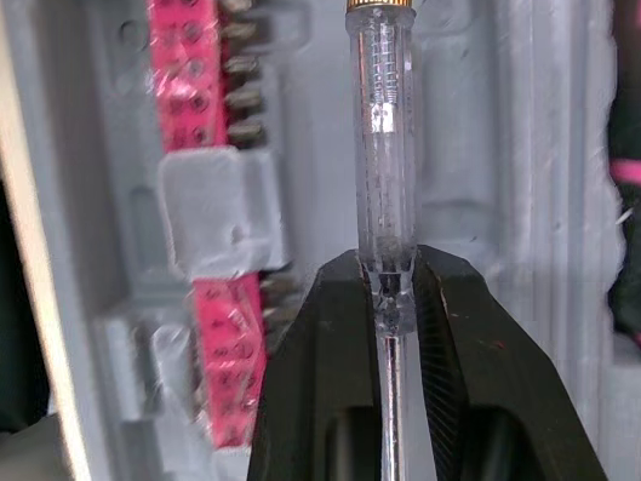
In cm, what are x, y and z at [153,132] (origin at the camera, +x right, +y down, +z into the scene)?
(-4.4, -2.8, 12.4)

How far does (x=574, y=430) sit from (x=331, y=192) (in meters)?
0.075

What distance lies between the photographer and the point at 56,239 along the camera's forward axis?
125mm

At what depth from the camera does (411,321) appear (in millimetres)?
102

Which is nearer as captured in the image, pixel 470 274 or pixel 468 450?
pixel 468 450

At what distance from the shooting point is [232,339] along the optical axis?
0.123 m

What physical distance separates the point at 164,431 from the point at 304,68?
4.34 inches

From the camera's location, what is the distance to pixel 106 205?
0.128m

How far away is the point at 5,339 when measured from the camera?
0.296 meters

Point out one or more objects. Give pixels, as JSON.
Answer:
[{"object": "clear tester", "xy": [385, 139]}]

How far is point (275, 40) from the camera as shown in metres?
0.111

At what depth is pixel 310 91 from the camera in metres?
0.112

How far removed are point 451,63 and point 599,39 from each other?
3.0 cm

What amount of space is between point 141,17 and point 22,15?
0.026 m

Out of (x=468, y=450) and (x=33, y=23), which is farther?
(x=33, y=23)

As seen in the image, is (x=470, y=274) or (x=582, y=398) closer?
(x=470, y=274)

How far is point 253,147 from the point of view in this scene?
0.114 meters

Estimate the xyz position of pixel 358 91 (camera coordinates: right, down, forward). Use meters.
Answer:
(0.008, -0.030, 0.095)
